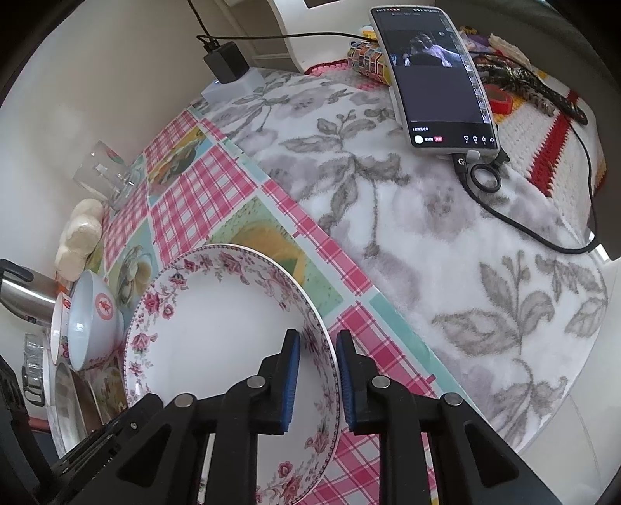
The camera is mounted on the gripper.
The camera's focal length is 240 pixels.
Q1. I want to know how far the surface at <184, 300> is from the grey floral cloth near <427, 232>. In metres, please.
A1. 0.176 metres

Q2. What's the z-distance of the grey floral cloth near <427, 232> from the camera (metres)?
A2. 0.135 metres

Q3. Which is nearest the camera out of the surface at <235, 314> and the surface at <325, 112>?
A3. the surface at <235, 314>

Q4. From this vantage point, how far off is the surface at <253, 349> (metres)?
A4. 0.140 metres

Q5. ok so the surface at <502, 256> and the surface at <184, 300>, which one is further away from the camera in this shot
A5. the surface at <184, 300>

